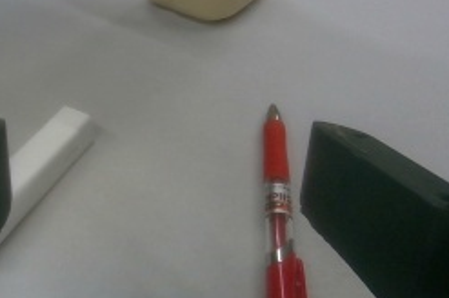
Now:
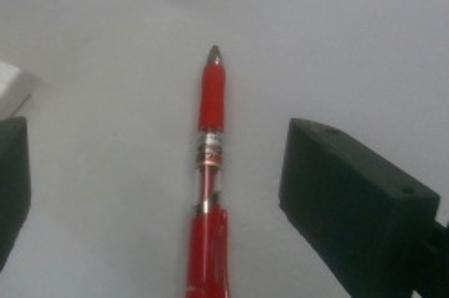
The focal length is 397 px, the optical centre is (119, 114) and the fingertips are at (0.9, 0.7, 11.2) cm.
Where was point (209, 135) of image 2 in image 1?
[277, 185]
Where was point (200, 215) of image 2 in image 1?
[275, 263]
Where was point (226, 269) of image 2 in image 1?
out of view
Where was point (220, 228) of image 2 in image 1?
[298, 277]
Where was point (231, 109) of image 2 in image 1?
[294, 163]
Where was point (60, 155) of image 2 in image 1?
[125, 200]
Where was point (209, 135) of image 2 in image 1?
[277, 184]
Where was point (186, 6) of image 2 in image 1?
[239, 69]
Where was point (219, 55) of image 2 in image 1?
[277, 112]
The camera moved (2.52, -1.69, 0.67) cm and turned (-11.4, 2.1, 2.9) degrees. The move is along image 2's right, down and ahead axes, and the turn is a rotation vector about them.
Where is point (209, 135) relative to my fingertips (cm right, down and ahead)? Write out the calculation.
Match in image 1: (277, 185)
Lens distortion: small
With the camera's turn undone = (277, 185) rotated by (11.4, -2.1, -2.9) degrees = (260, 97)
Disparity in x = 260 - 209 = 51 px
Pixels from centre = 260 - 119 = 141 px
Depth = (focal length * move right - pixels from centre * move ahead) / disparity = (397 * 2.52 - 141 * 0.67) / 51 = (1000.44 - 94.47) / 51 = 905.97 / 51 = 17.8 cm
Right of the camera = (x - centre x) * depth / focal length = (209 - 119) * 17.8 / 397 = 4.0 cm
Down from the camera = (y - centre y) * depth / focal length = (135 - 114) * 17.8 / 397 = 0.9 cm
Offset = (right, down, depth) - fingertips = (4.0, 0.9, 17.8) - (0.9, 0.7, 11.2) = (3.1, 0.2, 6.6) cm
Between the fingers? no
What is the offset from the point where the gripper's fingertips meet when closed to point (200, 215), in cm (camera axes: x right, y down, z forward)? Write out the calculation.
Match in image 1: (275, 263)
Lens distortion: small
With the camera's turn undone = (275, 263) rotated by (11.4, -2.1, -2.9) degrees = (256, 170)
Disparity in x = 256 - 200 = 56 px
Pixels from centre = 256 - 119 = 137 px
Depth = (focal length * move right - pixels from centre * move ahead) / disparity = (397 * 2.52 - 137 * 0.67) / 56 = (1000.44 - 91.79) / 56 = 908.65 / 56 = 16.2 cm
Right of the camera = (x - centre x) * depth / focal length = (200 - 119) * 16.2 / 397 = 3.3 cm
Down from the camera = (y - centre y) * depth / focal length = (215 - 114) * 16.2 / 397 = 4.1 cm
Offset = (right, down, depth) - fingertips = (3.3, 4.1, 16.2) - (0.9, 0.7, 11.2) = (2.4, 3.4, 5.0) cm
Between the fingers? no
